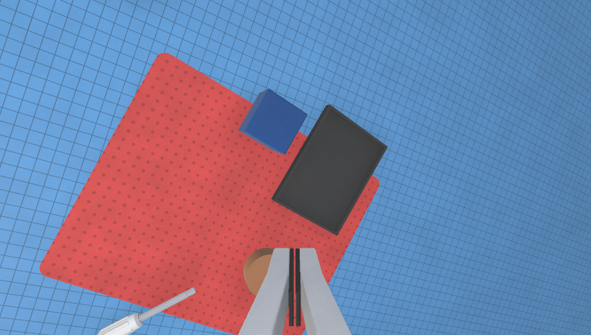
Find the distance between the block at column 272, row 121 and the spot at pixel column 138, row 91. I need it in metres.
0.153 m.
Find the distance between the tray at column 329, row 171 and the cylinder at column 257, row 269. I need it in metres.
0.159 m.
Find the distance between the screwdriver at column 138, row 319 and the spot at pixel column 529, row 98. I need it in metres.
0.674 m.
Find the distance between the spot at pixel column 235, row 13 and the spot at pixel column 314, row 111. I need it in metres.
0.151 m.
